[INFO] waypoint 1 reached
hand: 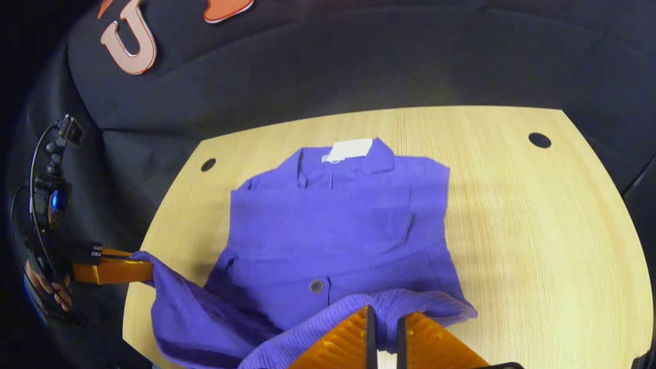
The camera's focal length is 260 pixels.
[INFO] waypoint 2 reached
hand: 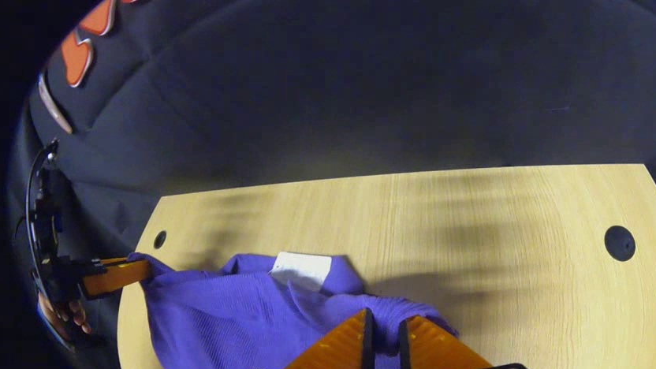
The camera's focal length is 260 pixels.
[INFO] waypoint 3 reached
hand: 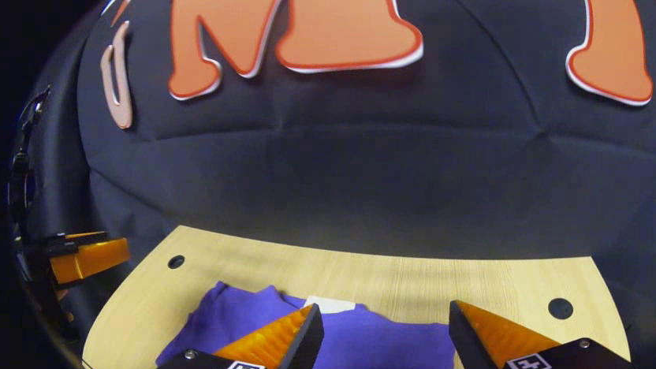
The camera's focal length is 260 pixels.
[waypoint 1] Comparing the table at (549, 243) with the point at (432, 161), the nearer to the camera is the table at (549, 243).
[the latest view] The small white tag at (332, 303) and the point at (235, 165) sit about 30.7 centimetres from each other.
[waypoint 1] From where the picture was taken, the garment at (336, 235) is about 38.2 centimetres away.
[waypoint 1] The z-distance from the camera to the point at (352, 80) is 52.3 centimetres.
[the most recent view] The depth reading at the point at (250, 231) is 55.7 centimetres.
